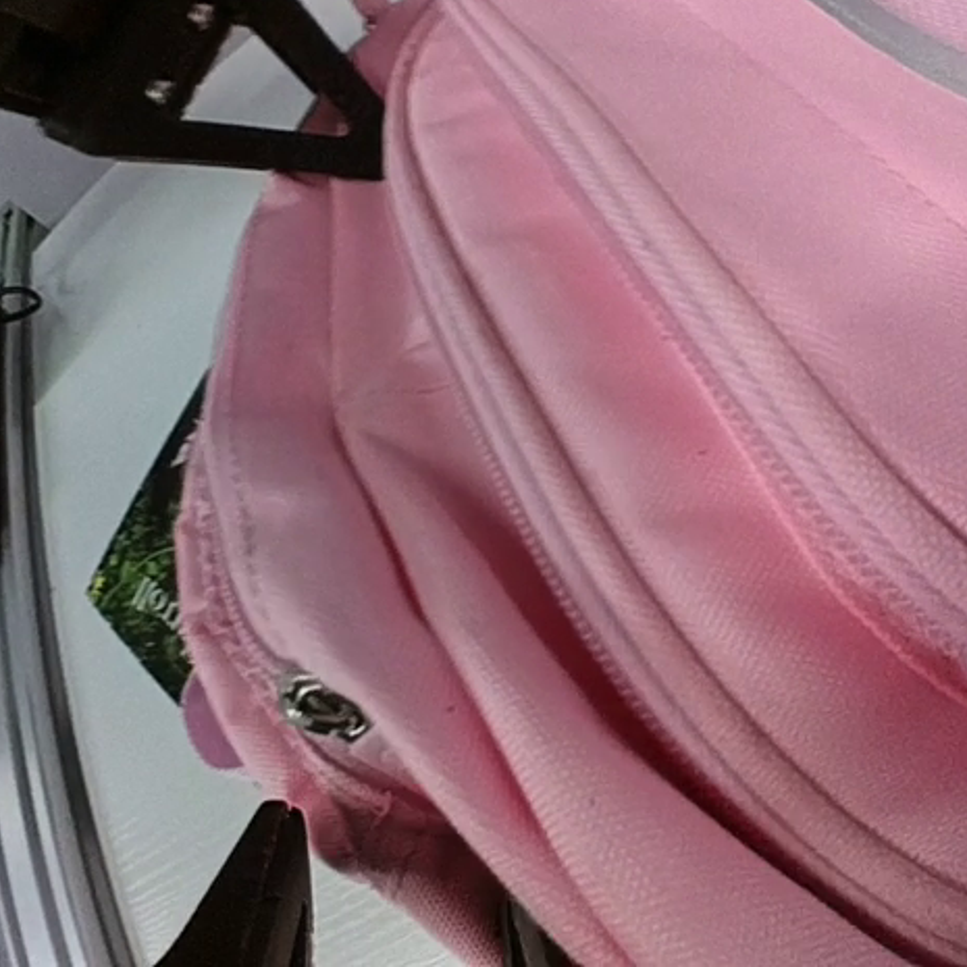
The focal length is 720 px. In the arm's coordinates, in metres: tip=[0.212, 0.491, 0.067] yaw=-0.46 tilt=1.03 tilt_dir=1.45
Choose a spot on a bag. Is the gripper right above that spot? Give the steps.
Bag: at (641, 525)
Spot straight below the gripper: (437, 828)
Gap right in the picture ≈ 0.033 m
Gap up in the picture ≈ 0.042 m
Picture right, in the arm's axes = (cos(yaw), sin(yaw)) = (cos(-0.46), sin(-0.46)) = (0.896, -0.444)
Picture up, in the arm's axes = (-sin(yaw), cos(yaw)) = (0.444, 0.896)
Move = gap right × picture right + gap up × picture up = 0.033 × (0.896, -0.444) + 0.042 × (0.444, 0.896) = (0.048, 0.023) m
New position = tip + move = (0.212, 0.491) + (0.048, 0.023) = (0.260, 0.514) m
Distance to move = √(0.048² + 0.023²) = 0.053 m
Lined up (within 0.02 m)? 0.053 ≥ 0.02, so no
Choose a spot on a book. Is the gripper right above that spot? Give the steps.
Book: at (134, 587)
Spot straight below the gripper: (437, 828)
Gap right in the picture ≈ -0.140 m
Gap up in the picture ≈ 0.071 m
Picture right, in the arm's axes = (cos(yaw), sin(yaw)) = (cos(-0.46), sin(-0.46)) = (0.896, -0.444)
Picture up, in the arm's axes = (-sin(yaw), cos(yaw)) = (0.444, 0.896)
Move = gap right × picture right + gap up × picture up = -0.140 × (0.896, -0.444) + 0.071 × (0.444, 0.896) = (-0.094, 0.126) m
New position = tip + move = (0.212, 0.491) + (-0.094, 0.126) = (0.118, 0.617) m
Distance to move = √((-0.094)² + 0.126²) = 0.157 m
Lined up (within 0.02 m)? 0.157 ≥ 0.02, so no
